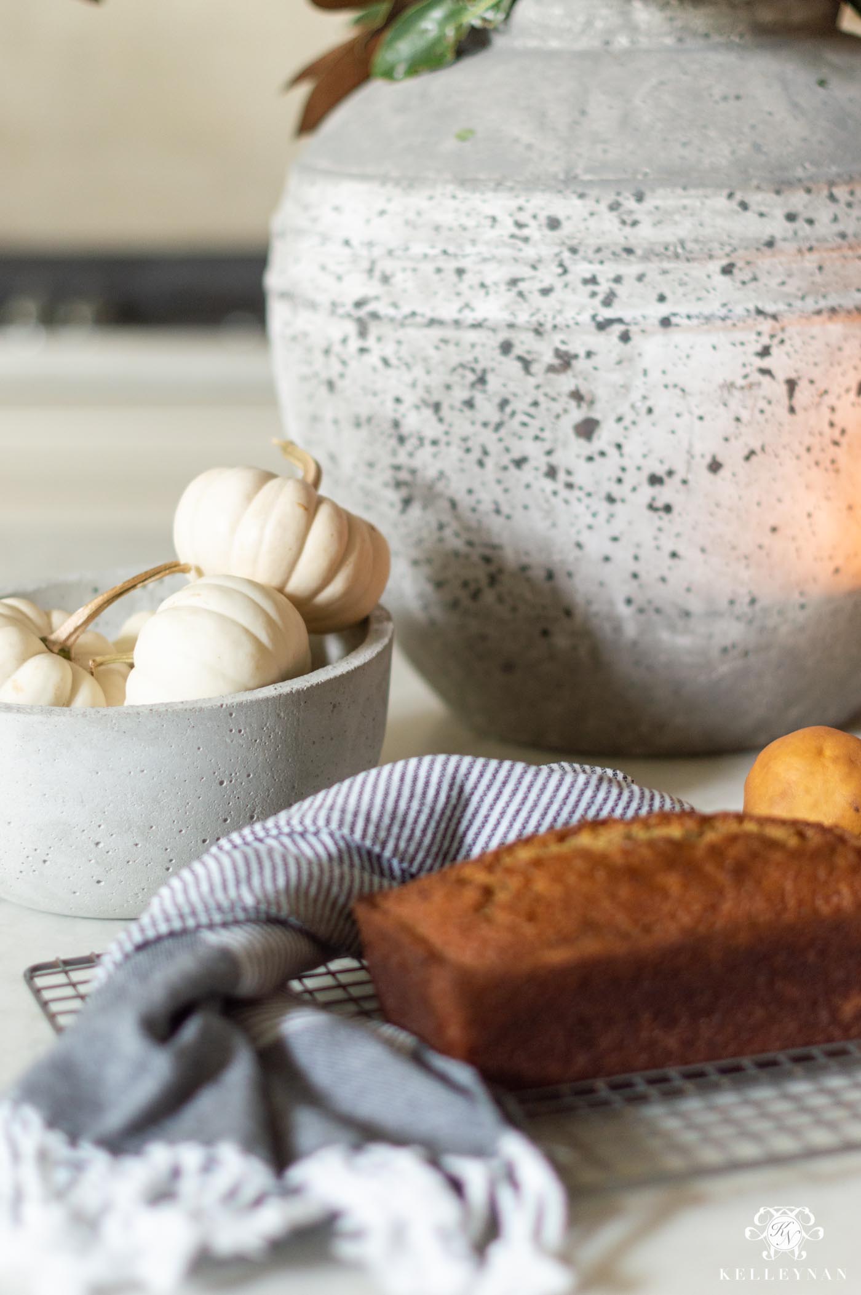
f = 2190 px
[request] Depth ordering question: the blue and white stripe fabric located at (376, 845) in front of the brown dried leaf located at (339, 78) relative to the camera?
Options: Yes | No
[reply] Yes
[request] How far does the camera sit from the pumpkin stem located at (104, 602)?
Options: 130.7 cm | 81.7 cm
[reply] 81.7 cm
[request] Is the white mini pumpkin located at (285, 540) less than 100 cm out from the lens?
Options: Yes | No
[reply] Yes
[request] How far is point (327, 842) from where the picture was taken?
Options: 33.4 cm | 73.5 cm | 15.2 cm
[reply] 73.5 cm
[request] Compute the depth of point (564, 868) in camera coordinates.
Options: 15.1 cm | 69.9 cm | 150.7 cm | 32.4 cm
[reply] 69.9 cm
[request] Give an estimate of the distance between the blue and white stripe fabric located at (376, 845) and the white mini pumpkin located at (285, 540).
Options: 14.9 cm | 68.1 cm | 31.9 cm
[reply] 14.9 cm
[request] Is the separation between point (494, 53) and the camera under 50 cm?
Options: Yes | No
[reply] No
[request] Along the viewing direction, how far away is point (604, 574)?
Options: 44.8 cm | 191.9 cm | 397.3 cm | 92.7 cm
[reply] 92.7 cm
